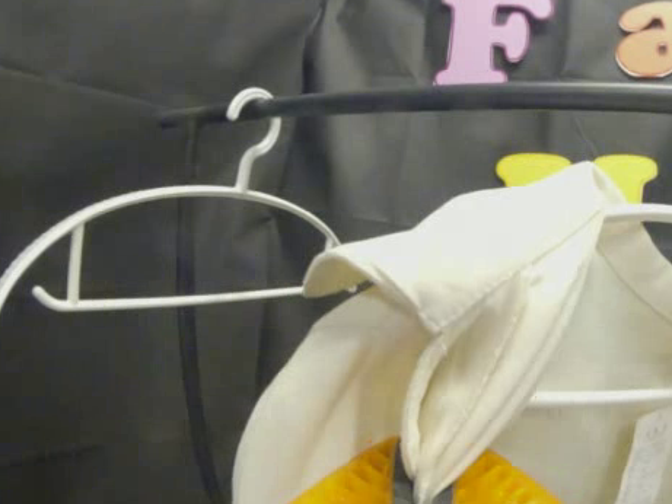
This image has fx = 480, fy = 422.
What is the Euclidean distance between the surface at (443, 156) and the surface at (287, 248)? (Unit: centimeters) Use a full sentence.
The surface at (287, 248) lies at a distance from the surface at (443, 156) of about 44.4 centimetres.
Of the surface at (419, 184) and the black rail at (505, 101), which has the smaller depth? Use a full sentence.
The nearer to the camera, of the surface at (419, 184) and the black rail at (505, 101), is the black rail at (505, 101).
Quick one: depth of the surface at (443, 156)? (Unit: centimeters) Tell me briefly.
The surface at (443, 156) is at a depth of 97.3 centimetres.
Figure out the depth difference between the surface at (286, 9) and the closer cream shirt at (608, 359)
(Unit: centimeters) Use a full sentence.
Taking the cream shirt at (608, 359) as the reference, the surface at (286, 9) is farther away by 91.6 centimetres.
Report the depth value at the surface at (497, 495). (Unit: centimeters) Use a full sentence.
In camera coordinates, the surface at (497, 495) has a depth of 10.1 centimetres.
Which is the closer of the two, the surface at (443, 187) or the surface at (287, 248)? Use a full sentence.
Of the surface at (443, 187) and the surface at (287, 248), nearest the camera position is the surface at (443, 187).
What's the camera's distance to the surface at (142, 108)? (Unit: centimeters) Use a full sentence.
The estimated depth of the surface at (142, 108) from the camera is 80.1 centimetres.
